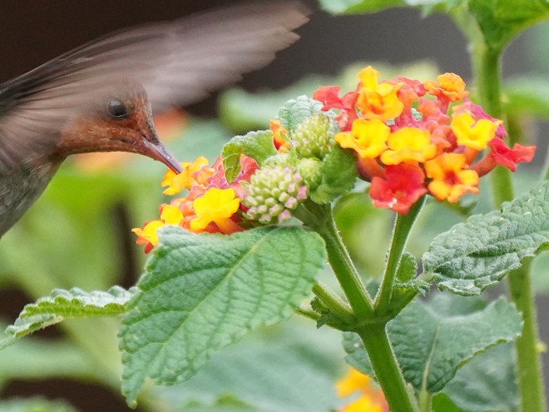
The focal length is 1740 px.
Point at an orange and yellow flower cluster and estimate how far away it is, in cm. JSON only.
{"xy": [417, 138], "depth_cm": 24.6}
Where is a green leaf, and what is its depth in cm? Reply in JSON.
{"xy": [212, 298], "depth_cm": 23.9}
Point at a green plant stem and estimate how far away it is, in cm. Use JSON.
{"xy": [516, 281], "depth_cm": 28.7}
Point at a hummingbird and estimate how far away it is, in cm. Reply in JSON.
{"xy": [61, 123], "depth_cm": 29.3}
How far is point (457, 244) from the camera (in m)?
0.256
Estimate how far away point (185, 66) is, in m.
0.278
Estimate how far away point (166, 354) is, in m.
0.234
